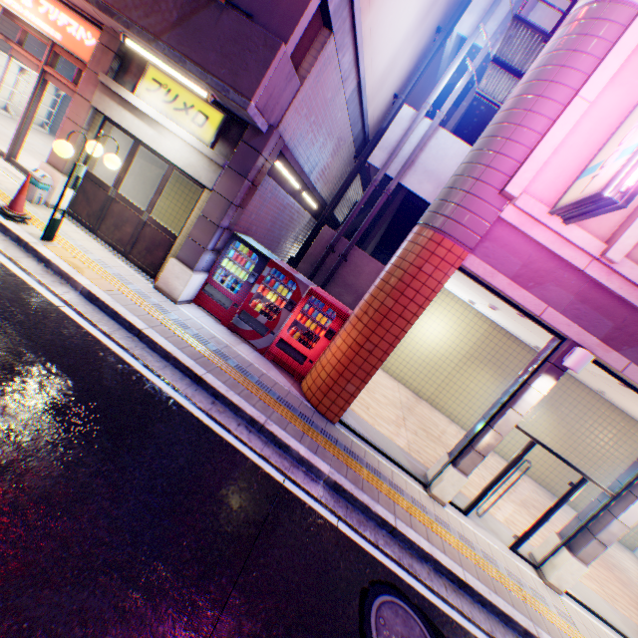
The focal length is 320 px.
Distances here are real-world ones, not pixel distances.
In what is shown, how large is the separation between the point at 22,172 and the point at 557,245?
12807mm

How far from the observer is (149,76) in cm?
689

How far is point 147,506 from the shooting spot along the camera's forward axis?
3383 millimetres

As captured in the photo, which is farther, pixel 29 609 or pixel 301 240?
pixel 301 240

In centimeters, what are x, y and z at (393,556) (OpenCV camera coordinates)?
(115, 368, 493)

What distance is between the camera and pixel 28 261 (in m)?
5.75

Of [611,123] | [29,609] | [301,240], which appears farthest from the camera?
[301,240]

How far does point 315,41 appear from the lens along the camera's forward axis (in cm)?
643

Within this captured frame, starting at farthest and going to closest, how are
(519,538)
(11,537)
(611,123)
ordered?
(519,538) > (611,123) > (11,537)

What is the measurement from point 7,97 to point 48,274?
12.8 meters

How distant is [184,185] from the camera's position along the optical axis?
1030 centimetres

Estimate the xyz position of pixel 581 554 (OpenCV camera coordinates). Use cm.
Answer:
(531, 476, 645)

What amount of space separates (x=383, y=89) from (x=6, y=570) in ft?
43.9

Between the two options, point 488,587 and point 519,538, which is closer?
point 488,587

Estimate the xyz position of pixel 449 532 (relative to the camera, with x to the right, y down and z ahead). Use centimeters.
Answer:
(247, 406, 605)

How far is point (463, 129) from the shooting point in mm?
13930

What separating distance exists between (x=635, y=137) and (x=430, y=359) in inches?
408

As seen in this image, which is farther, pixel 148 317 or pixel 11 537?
pixel 148 317

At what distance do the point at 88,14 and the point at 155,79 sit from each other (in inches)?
87.0

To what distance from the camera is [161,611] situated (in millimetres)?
2725

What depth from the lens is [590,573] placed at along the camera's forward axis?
857 cm

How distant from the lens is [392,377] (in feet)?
46.3

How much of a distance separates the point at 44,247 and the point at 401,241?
13760mm
